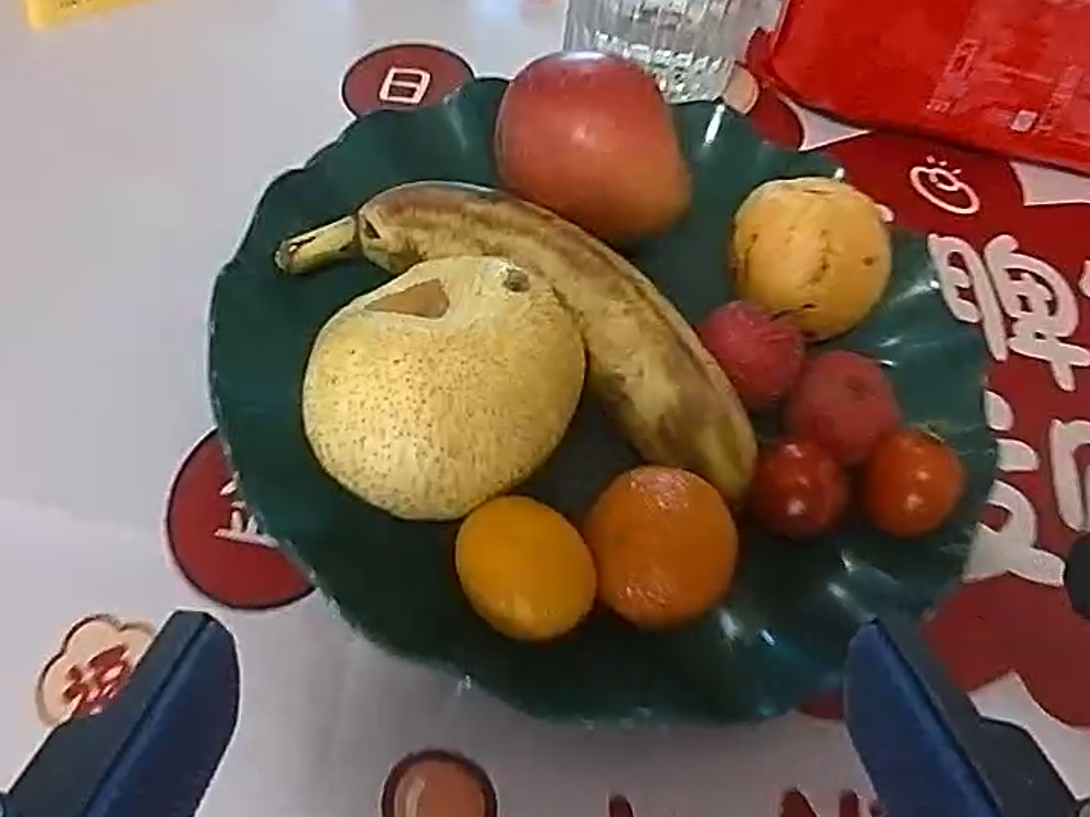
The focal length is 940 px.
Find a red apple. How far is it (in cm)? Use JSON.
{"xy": [590, 144], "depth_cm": 27.9}
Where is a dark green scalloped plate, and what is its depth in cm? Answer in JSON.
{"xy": [262, 296], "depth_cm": 27.4}
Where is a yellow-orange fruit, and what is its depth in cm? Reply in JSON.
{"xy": [811, 258], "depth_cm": 27.2}
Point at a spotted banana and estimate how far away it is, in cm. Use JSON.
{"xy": [613, 326], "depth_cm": 25.8}
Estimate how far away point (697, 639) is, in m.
0.235
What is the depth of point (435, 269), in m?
0.242
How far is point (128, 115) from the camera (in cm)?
35.3
